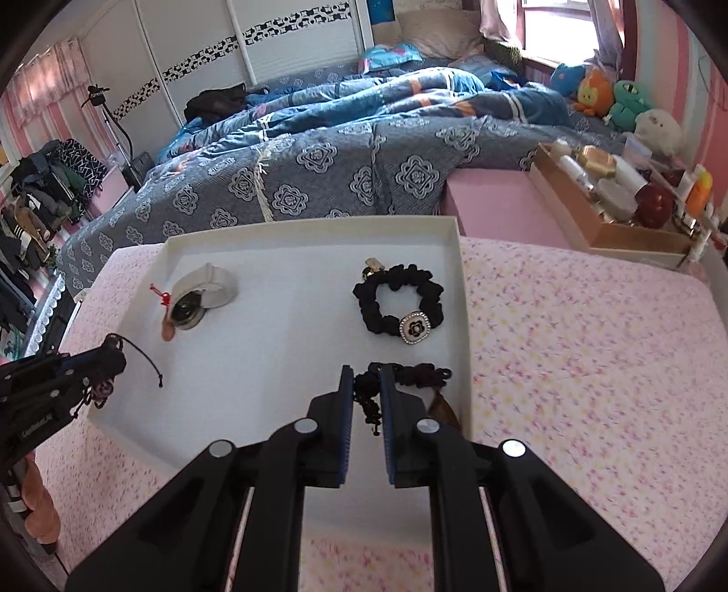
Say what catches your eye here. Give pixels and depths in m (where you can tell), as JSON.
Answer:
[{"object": "red tassel", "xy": [159, 294], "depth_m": 0.253}, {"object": "beige band", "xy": [209, 283]}, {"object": "dark bead strand", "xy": [369, 401]}, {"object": "black scrunchie", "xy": [396, 301], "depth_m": 0.220}]

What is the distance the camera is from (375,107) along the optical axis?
881 millimetres

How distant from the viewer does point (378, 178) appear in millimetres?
507

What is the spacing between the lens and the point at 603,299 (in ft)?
0.62

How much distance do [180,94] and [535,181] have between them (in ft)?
9.84

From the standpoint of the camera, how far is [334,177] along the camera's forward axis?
0.52 m

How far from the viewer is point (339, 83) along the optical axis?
1018mm

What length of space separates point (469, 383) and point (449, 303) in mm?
77

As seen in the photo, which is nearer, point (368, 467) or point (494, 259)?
point (368, 467)

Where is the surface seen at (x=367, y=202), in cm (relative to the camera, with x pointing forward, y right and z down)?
(55.9, 0.7, -20.1)

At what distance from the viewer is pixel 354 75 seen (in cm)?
144.3

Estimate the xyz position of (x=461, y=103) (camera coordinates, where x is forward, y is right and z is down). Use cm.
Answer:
(57.4, 25.5, -51.5)

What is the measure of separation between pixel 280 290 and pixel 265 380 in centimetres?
8.4

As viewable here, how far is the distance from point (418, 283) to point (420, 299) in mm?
15

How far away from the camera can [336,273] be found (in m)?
0.24

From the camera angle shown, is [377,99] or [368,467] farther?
[377,99]

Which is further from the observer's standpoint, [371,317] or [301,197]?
[301,197]

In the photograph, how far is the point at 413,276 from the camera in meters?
0.21
